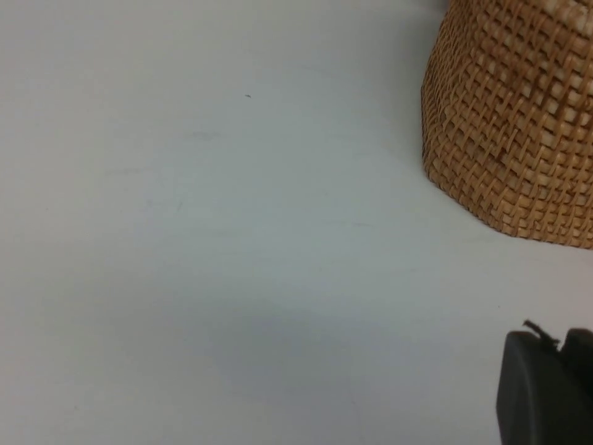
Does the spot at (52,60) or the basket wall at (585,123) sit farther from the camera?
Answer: the spot at (52,60)
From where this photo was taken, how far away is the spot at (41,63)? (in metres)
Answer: 0.34 metres
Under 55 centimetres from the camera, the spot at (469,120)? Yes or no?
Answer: yes
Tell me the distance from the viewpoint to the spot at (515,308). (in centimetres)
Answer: 27 centimetres
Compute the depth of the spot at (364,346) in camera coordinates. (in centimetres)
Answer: 24 centimetres
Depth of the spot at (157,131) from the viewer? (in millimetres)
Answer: 313 millimetres
